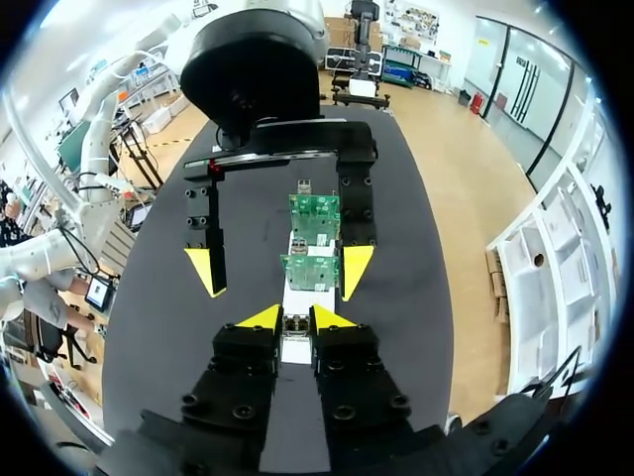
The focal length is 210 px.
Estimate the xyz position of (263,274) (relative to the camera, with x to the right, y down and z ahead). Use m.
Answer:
(-0.068, 0.072, 0.343)

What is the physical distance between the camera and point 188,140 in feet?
6.400

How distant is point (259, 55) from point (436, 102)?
3672 mm

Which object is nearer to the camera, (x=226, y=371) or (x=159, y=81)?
(x=226, y=371)

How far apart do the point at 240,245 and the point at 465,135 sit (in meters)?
2.916

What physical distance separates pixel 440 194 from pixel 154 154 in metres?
2.984

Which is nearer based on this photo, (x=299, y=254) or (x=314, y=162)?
(x=299, y=254)

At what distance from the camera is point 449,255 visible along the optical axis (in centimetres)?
111.3

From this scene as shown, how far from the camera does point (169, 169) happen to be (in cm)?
170.9

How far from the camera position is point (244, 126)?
0.116 metres

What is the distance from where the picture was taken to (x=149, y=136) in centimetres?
222.6

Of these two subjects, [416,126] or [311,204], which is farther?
[416,126]

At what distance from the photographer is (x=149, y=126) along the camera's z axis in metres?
2.131

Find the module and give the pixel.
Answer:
(295, 324)

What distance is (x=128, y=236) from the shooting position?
1.960 feet

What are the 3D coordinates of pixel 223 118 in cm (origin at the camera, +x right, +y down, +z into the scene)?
(-4.6, -6.5, 10.1)

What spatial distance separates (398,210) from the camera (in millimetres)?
401

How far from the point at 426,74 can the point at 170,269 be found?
4.361 m
